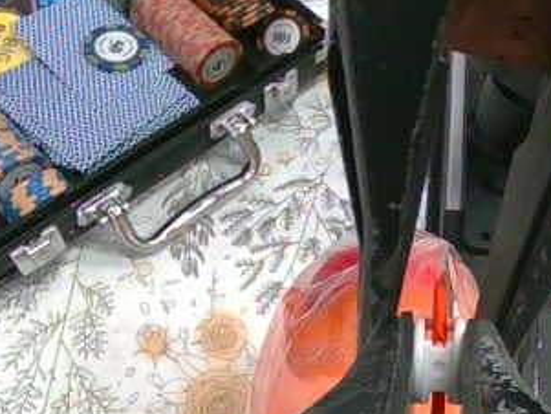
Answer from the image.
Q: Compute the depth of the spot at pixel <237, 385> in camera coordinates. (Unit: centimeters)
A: 45.9
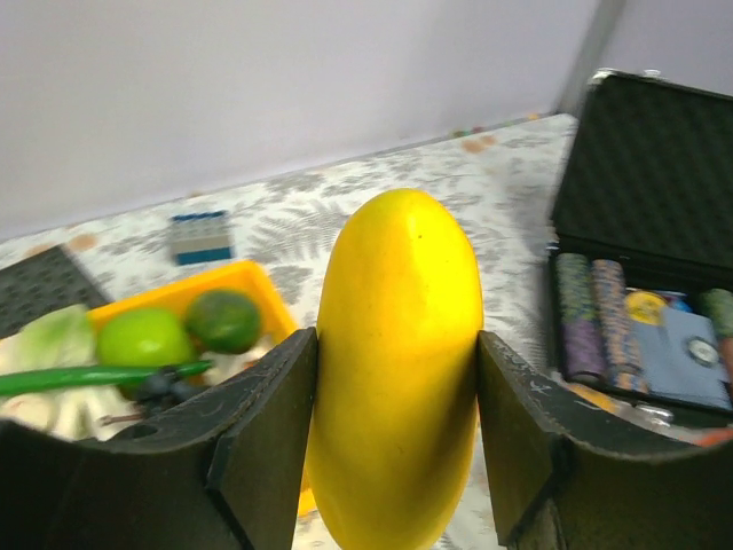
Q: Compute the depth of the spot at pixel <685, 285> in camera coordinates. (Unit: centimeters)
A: 59.4
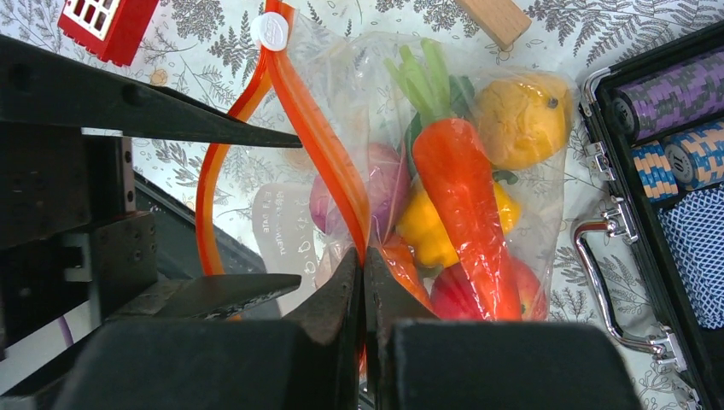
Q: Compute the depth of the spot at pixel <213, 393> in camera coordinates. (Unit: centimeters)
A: 3.0
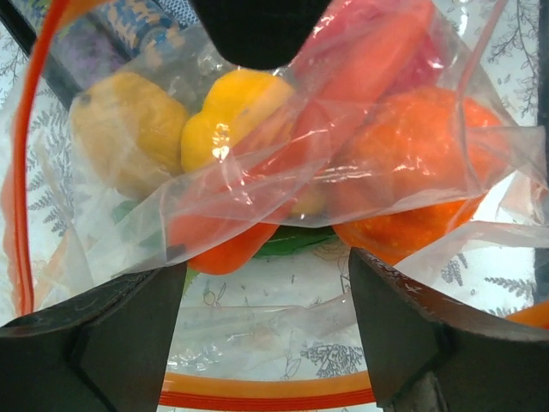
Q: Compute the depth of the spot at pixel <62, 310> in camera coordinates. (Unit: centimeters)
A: 8.3
